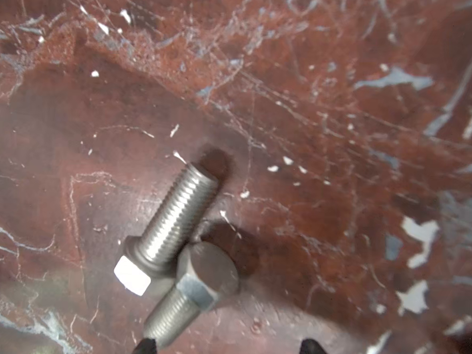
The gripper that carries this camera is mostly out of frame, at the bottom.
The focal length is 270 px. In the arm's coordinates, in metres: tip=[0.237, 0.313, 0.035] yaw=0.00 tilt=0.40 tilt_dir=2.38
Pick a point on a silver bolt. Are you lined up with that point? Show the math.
Silver bolt: at (197, 284)
Where the gripper would land: (244, 308)
Offset right in the image ~ -0.011 m
Offset up in the image ~ 0.022 m
Image right, in the arm's axes = (cos(yaw), sin(yaw)) = (cos(0.00), sin(0.00)) = (1.000, 0.000)
Image up, in the arm's axes = (-sin(yaw), cos(yaw)) = (0.000, 1.000)
Move = offset right * image right + offset up * image up = -0.011 * (1.000, 0.000) + 0.022 * (0.000, 1.000) = (-0.011, 0.022) m
Target = tip + move = (0.237, 0.313) + (-0.011, 0.022) = (0.226, 0.335) m
Length of the move = sqrt((-0.011)**2 + 0.022**2) = 0.025 m
Lined up (within 0.02 m)? 0.025 >= 0.02, so no
